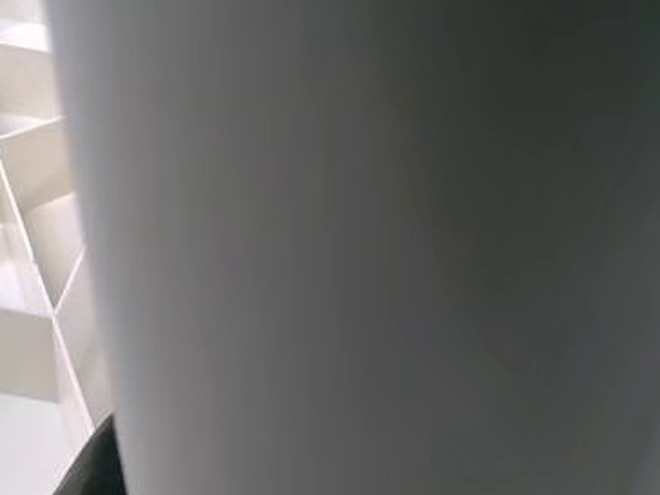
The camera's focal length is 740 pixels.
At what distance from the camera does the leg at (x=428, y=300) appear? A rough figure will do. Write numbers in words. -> Five centimetres
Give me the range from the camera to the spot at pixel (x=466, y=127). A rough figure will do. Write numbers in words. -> Four centimetres
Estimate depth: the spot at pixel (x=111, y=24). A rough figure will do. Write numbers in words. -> Five centimetres
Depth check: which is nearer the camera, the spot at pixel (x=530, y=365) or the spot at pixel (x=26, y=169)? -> The spot at pixel (x=530, y=365)
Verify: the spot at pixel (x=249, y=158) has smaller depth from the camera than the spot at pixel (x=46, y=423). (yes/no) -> Yes
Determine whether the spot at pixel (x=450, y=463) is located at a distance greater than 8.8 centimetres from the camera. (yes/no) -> No
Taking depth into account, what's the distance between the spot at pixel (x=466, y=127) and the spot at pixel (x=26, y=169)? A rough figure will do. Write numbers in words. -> Twenty-seven centimetres
